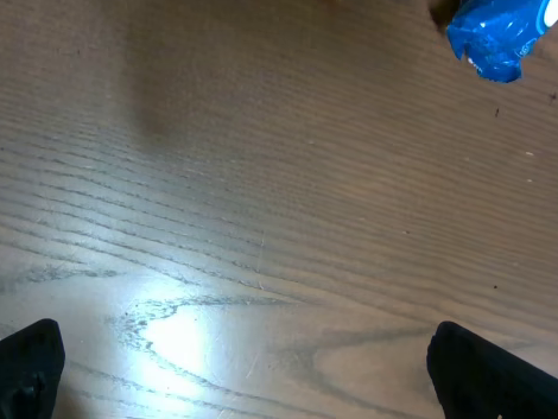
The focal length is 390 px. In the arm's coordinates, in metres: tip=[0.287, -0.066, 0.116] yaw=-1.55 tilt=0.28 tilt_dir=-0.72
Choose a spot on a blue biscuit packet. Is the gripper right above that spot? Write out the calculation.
Blue biscuit packet: pixel (503, 19)
Where the gripper would land: (198, 209)
Gap right in the picture ≈ 0.144 m
Gap up in the picture ≈ 0.099 m
Picture right, in the arm's axes = (cos(yaw), sin(yaw)) = (cos(-1.55), sin(-1.55)) = (0.021, -1.000)
Picture up, in the arm's axes = (-sin(yaw), cos(yaw)) = (1.000, 0.021)
Move = gap right * picture right + gap up * picture up = 0.144 * (0.021, -1.000) + 0.099 * (1.000, 0.021) = (0.102, -0.142) m
New position = tip + move = (0.287, -0.066) + (0.102, -0.142) = (0.389, -0.208) m
Distance to move = sqrt(0.102^2 + (-0.142)^2) = 0.175 m
Lined up (within 0.02 m)? 0.175 >= 0.02, so no
